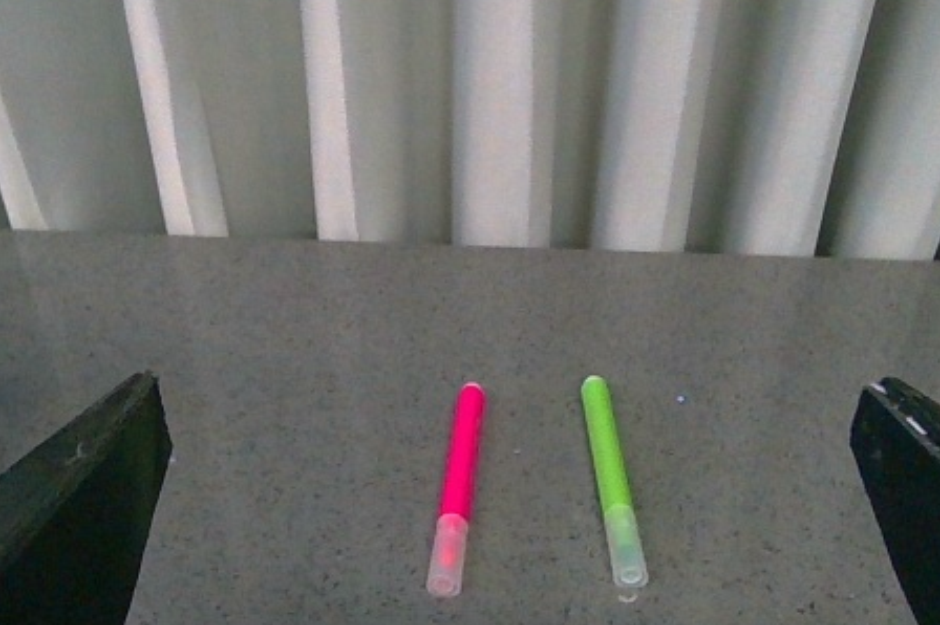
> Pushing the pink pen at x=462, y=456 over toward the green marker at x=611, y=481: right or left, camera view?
Right.
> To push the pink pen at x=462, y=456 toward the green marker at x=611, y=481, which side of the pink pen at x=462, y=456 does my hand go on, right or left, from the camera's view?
Left.
